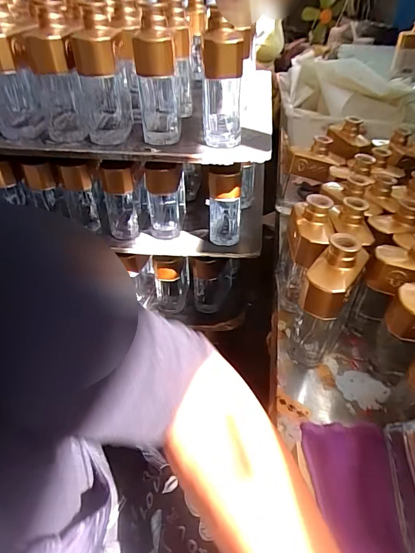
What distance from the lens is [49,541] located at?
0.607ft

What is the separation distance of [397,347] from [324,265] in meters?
0.156

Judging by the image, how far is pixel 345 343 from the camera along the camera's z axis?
54.4 centimetres

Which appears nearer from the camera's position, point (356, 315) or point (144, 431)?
point (144, 431)

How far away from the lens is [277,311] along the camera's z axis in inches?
23.95

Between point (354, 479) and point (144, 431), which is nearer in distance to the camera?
point (144, 431)

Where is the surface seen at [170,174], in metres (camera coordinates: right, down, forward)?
(-0.068, -0.189, 0.718)

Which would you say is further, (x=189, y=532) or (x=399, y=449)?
(x=189, y=532)

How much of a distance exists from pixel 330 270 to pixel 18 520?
384mm

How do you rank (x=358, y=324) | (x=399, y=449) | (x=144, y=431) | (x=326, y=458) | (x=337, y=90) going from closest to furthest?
(x=144, y=431) < (x=399, y=449) < (x=326, y=458) < (x=358, y=324) < (x=337, y=90)

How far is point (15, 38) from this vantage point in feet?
1.700

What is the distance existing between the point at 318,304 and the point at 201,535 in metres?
0.286

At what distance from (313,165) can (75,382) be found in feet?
2.140

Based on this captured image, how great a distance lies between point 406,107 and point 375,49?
3.055 feet

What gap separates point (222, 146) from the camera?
1.860 ft

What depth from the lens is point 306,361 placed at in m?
0.514

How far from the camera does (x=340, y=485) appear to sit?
365mm

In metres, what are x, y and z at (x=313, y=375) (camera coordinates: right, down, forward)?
(0.141, 0.132, 0.501)

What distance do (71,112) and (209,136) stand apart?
21.1 cm

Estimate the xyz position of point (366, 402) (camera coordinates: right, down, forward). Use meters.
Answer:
(0.203, 0.160, 0.475)

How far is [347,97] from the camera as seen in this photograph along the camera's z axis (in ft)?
3.337

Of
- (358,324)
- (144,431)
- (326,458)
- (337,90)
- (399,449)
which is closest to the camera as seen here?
(144,431)

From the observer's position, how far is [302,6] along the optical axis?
7.377 ft
